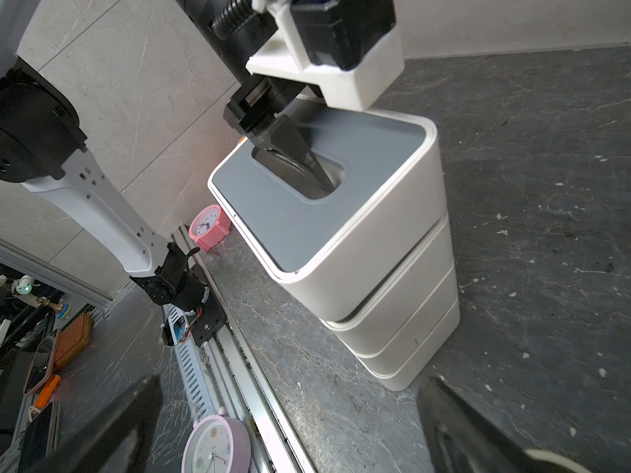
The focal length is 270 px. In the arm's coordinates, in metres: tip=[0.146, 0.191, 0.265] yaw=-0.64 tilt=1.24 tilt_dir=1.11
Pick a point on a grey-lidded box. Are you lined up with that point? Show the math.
Grey-lidded box: at (288, 221)
Where the gripper would land if lowered straight down: (414, 458)
Error right in the picture ≈ -0.013 m
Error up in the picture ≈ 0.098 m
Picture right, in the arm's axes = (cos(yaw), sin(yaw)) = (cos(-0.64), sin(-0.64)) = (0.802, -0.597)
Picture up, in the arm's axes = (-sin(yaw), cos(yaw)) = (0.597, 0.802)
Move = error right · picture right + error up · picture up = -0.013 · (0.802, -0.597) + 0.098 · (0.597, 0.802) = (0.048, 0.086) m
Target = tip + move = (0.146, 0.191) + (0.048, 0.086) = (0.194, 0.277) m
Length of the move = √(0.048² + 0.086²) = 0.098 m
Lined up (within 0.02 m)? 0.098 ≥ 0.02, so no
